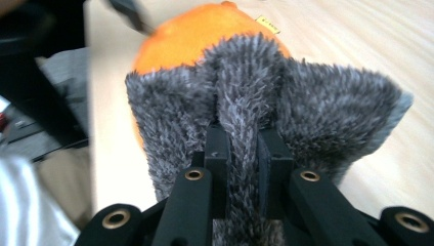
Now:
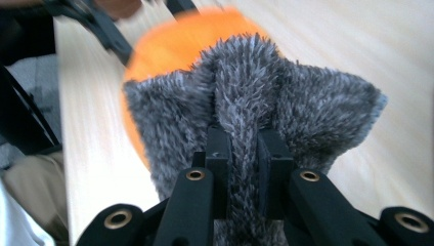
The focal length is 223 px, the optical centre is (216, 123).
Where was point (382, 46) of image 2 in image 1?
out of view
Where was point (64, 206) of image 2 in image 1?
[90, 203]
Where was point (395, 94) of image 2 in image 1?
out of view
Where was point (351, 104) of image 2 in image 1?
moved
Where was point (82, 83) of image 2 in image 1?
[112, 76]
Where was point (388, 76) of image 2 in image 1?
out of view
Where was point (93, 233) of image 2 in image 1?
on the gripper
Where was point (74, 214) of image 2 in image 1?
hidden
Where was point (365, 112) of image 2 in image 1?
moved
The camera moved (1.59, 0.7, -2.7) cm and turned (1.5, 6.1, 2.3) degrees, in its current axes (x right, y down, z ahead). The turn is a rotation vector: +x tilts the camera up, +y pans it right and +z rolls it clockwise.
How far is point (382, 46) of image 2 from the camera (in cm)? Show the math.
In image 1: out of view, so can't triangulate
Depth by eye ≈ 28.2 cm
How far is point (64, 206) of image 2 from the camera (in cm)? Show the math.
In image 1: (90, 203)
Lens distortion: small
With the camera's turn undone = (90, 203) rotated by (-1.5, -6.1, -2.3) degrees = (59, 221)
Disparity in y = 221 - 206 = 15 px
Pixels from centre = 221 - 123 = 98 px
Depth = (focal length × move down - pixels from centre × move ahead) / disparity = (223 × 0.7 - 98 × (-2.7)) / 15 = (156.1 - (-264.6)) / 15 = 420.7 / 15 = 28.0 cm
